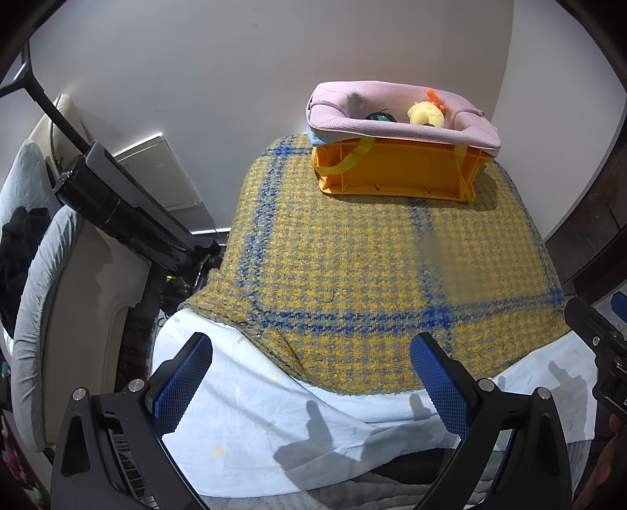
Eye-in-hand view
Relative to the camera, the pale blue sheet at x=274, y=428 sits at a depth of 23.0cm.
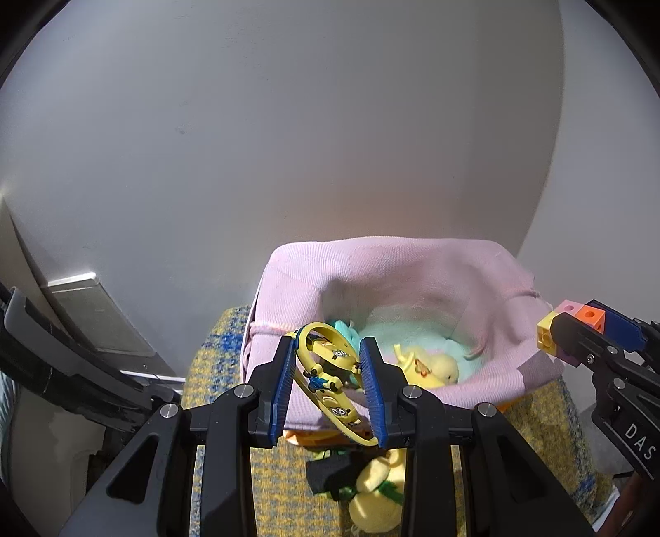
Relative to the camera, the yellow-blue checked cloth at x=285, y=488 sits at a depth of 20.9cm.
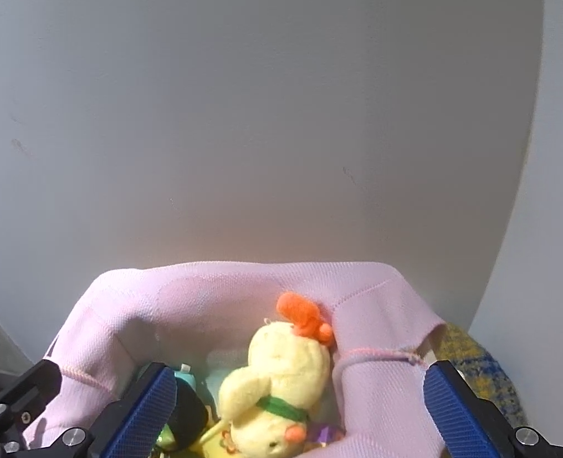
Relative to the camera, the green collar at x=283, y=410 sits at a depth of 21.7cm.
